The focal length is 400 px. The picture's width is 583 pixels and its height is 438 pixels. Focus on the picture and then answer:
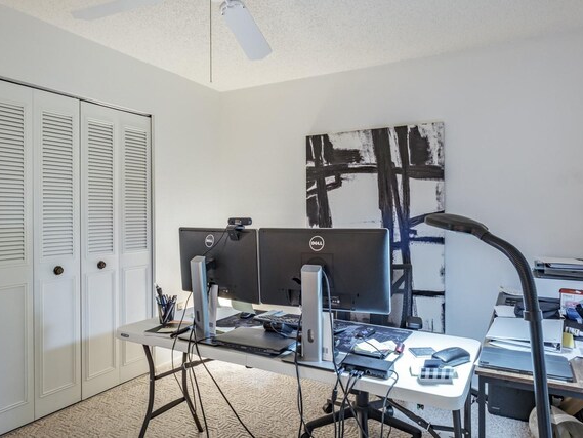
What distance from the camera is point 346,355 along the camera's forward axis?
1.61 meters

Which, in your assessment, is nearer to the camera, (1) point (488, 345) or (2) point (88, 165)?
(1) point (488, 345)

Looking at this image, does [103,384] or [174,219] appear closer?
[103,384]

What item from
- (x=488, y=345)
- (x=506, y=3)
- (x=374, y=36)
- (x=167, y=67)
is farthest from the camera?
(x=167, y=67)

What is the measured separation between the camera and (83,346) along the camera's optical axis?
286 centimetres

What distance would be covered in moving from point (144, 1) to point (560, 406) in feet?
10.3

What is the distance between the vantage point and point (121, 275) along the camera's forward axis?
10.2 ft

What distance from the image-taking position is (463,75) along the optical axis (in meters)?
2.93

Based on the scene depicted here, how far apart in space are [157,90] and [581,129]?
3162mm

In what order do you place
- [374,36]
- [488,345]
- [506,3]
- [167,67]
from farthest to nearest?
[167,67]
[374,36]
[506,3]
[488,345]

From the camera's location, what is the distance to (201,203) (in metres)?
3.81

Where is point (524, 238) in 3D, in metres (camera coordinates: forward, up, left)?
(2.73, -0.13, -1.61)

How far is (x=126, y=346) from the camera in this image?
3162 mm

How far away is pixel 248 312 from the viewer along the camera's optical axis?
2.36 metres

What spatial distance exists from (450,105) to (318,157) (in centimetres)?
113

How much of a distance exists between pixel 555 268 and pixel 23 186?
10.7 ft

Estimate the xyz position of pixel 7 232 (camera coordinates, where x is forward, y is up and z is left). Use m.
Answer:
(2.47, -0.08, 1.72)

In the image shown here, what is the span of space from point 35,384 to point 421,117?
3.27 m

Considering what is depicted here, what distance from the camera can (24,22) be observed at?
250 cm

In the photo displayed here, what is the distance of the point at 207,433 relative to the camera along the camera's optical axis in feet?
7.80

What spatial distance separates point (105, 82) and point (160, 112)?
0.51 metres

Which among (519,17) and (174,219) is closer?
(519,17)

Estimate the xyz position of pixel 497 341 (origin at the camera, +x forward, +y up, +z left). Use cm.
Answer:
(175, -54, -91)
